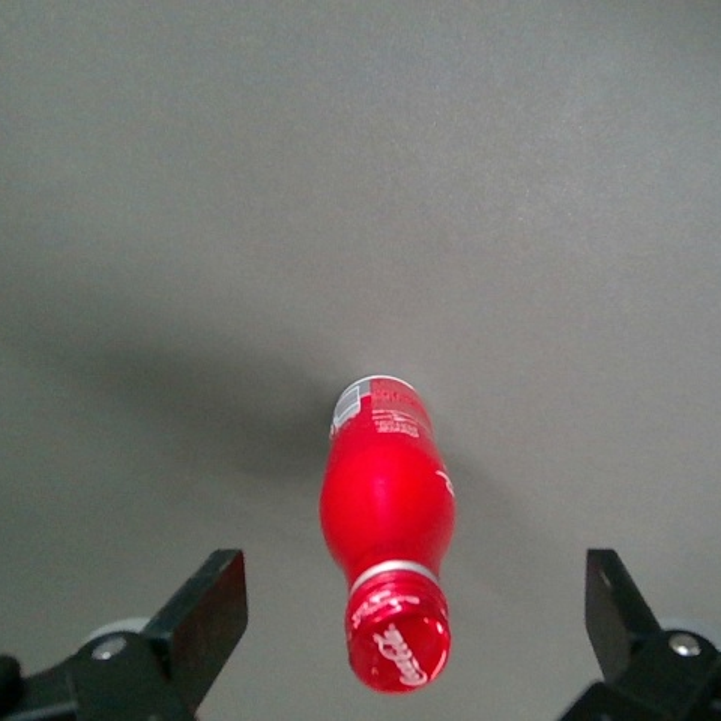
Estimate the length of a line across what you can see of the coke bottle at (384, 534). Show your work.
True size ≈ 4.3 cm
Edges: (323, 534), (451, 534)
Apparent size = 451 - 323 = 128 px
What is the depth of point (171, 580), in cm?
31.6
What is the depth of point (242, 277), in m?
0.285
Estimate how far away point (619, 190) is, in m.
0.304
